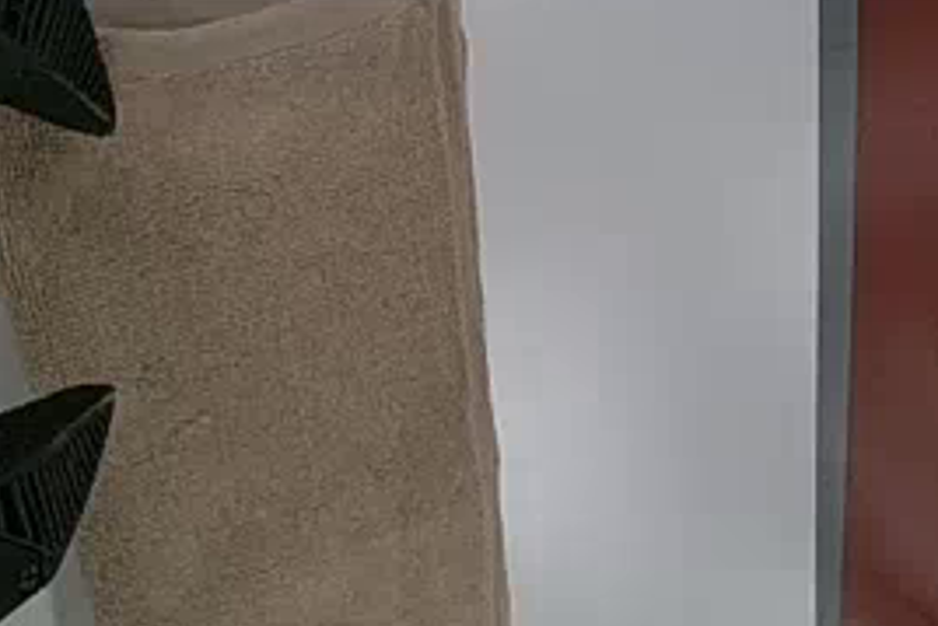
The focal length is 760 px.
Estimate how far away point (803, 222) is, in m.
0.418
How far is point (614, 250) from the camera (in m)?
0.346
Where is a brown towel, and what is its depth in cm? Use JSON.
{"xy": [232, 246], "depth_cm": 24.8}
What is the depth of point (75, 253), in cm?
22.3
